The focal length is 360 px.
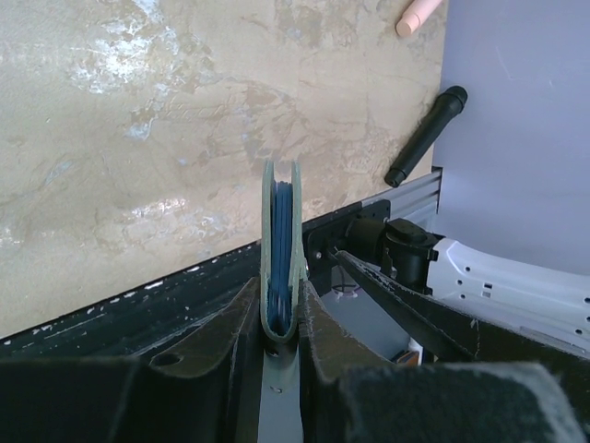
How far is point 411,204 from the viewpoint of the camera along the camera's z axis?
2.226 feet

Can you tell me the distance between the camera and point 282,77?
1.307 ft

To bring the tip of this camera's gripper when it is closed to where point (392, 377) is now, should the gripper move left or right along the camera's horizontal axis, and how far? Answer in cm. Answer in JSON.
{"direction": "right", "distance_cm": 1.6}

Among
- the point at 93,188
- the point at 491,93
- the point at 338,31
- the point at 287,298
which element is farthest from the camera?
the point at 491,93

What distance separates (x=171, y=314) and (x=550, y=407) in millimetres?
378

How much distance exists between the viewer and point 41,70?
24.8 centimetres

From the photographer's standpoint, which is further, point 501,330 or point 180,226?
point 180,226

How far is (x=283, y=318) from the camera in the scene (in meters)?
0.122

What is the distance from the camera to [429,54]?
0.604 m

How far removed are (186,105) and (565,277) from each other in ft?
1.360

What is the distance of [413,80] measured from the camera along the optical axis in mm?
589

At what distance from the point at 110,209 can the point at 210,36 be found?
0.181 m

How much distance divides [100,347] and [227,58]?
294 millimetres

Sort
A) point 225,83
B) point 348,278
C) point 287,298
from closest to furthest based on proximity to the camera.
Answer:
1. point 287,298
2. point 225,83
3. point 348,278

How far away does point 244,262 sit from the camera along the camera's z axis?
1.383 ft

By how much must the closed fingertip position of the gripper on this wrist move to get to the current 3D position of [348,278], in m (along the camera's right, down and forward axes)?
(0.085, 0.062, 0.429)

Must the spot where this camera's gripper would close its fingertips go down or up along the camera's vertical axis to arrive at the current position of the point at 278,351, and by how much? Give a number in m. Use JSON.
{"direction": "down", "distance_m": 0.019}

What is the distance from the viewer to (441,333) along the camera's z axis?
14.3cm

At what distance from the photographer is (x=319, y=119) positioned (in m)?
0.456

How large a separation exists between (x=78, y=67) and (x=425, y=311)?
0.288m

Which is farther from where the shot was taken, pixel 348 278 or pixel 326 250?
pixel 348 278

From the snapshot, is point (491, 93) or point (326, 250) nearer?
point (326, 250)

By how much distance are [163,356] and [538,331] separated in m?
0.414

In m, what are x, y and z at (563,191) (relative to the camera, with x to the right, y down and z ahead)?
(0.441, -0.055, 0.597)

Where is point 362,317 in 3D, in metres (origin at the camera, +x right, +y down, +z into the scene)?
(0.111, 0.167, 0.643)

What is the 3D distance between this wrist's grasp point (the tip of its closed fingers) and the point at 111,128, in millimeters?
226

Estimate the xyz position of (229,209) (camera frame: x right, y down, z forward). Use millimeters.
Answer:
(-78, -17, 390)
